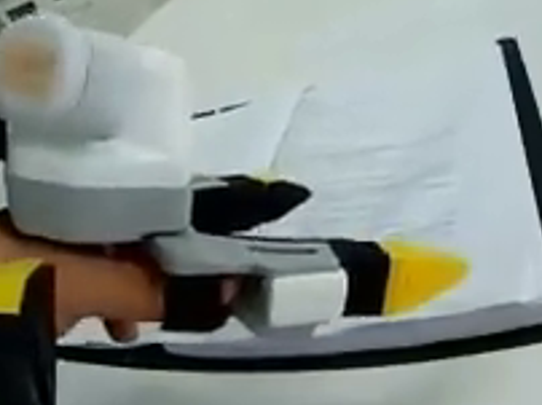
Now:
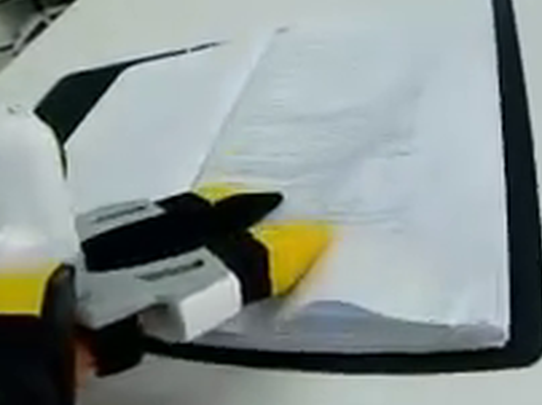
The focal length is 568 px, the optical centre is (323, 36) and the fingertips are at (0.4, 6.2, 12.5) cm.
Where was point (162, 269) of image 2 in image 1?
[264, 244]
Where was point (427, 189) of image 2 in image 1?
[469, 201]
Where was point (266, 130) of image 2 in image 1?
[311, 167]
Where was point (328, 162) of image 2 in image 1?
[375, 188]
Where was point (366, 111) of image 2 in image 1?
[403, 147]
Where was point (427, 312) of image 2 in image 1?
[479, 302]
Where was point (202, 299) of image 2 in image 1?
[302, 285]
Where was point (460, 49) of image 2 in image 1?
[479, 93]
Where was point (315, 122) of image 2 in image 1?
[356, 155]
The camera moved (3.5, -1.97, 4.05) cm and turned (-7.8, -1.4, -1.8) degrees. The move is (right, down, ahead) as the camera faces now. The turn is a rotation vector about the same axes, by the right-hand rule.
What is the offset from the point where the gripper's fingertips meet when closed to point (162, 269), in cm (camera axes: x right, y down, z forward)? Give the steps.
Match in image 1: (264, 244)
Lens distortion: too large to triangulate
Depth ≈ 20.5 cm
Right of the camera ≈ -6.4 cm
Down from the camera ≈ 9.2 cm
From the fingertips = (right, down, depth) − fingertips = (-6.4, 9.2, 20.5) − (0.4, 6.2, 12.5) = (-6.8, 3.0, 8.0) cm
Between the fingers? no
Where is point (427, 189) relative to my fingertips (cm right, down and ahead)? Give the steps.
Match in image 1: (469, 201)
Lens distortion: too large to triangulate
Depth ≈ 26.8 cm
Right of the camera ≈ 5.1 cm
Down from the camera ≈ 7.5 cm
From the fingertips = (right, down, depth) − fingertips = (5.1, 7.5, 26.8) − (0.4, 6.2, 12.5) = (4.7, 1.3, 14.3) cm
Between the fingers? no
